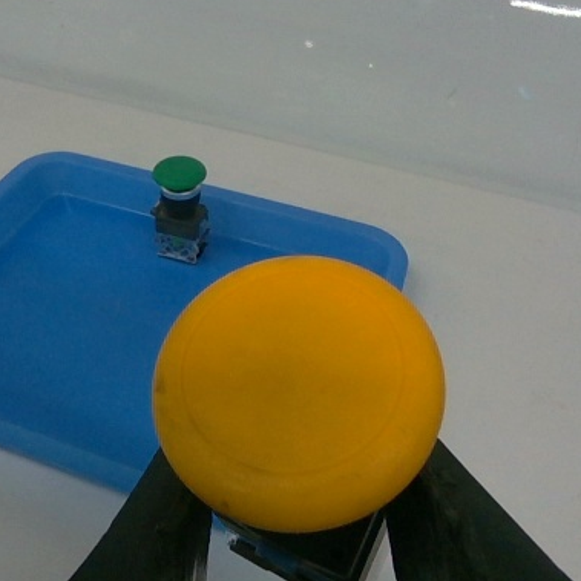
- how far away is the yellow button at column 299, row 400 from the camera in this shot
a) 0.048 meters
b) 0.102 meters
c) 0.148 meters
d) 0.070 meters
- d)
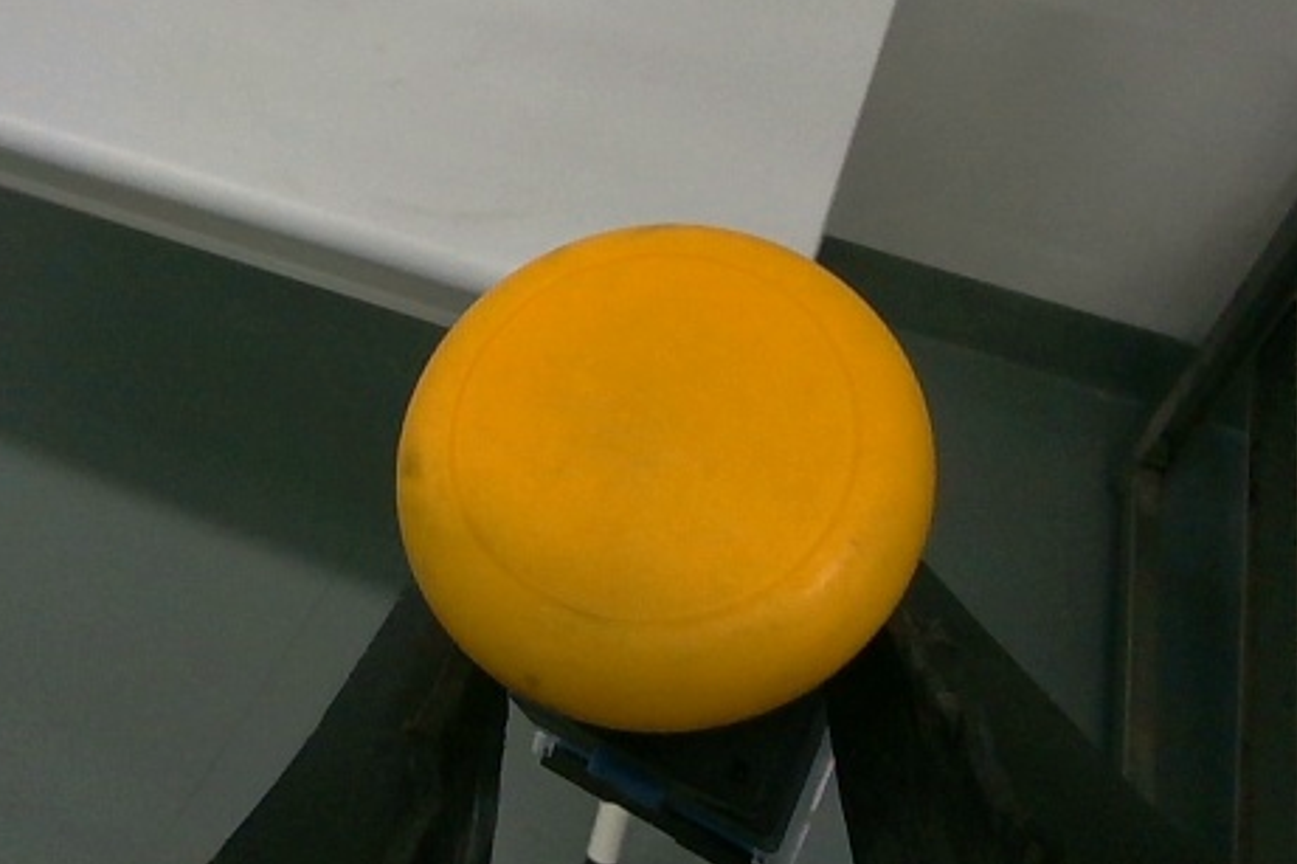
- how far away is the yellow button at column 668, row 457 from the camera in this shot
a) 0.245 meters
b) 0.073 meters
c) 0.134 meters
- b)
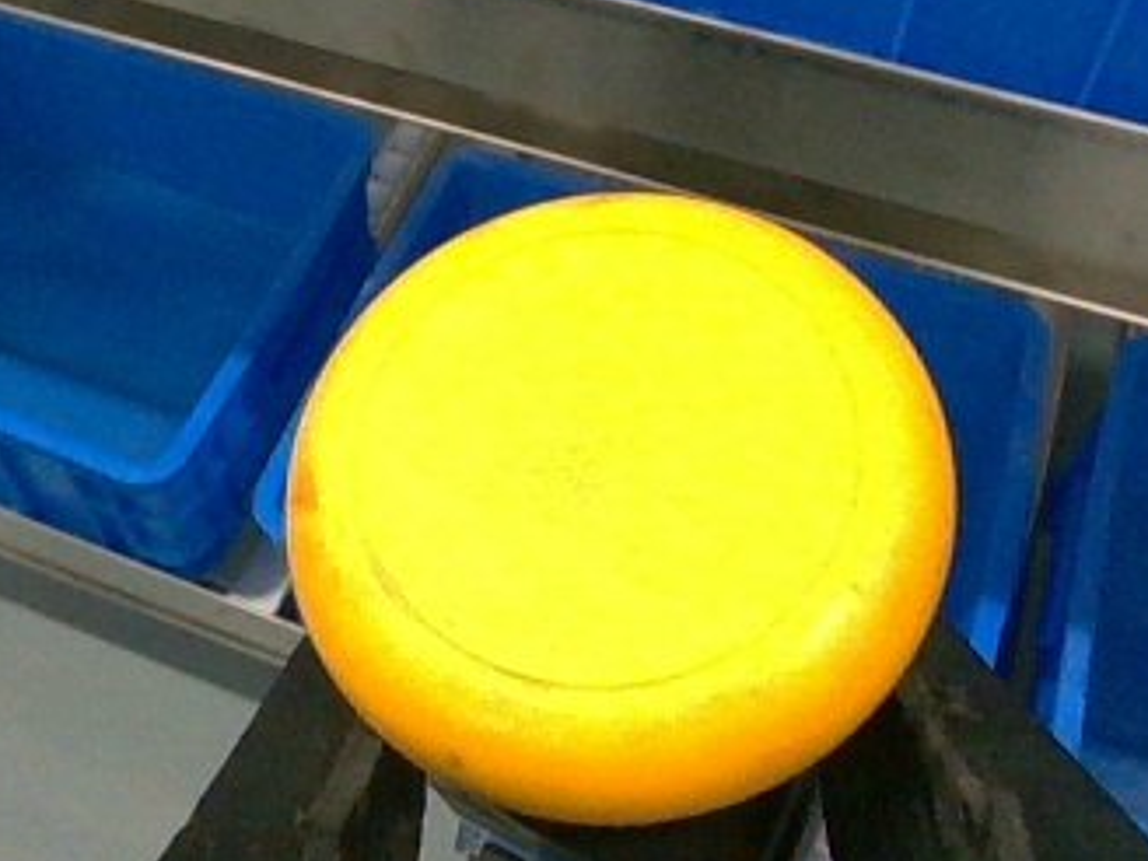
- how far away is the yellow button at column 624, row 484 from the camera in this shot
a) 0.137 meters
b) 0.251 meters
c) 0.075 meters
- c)
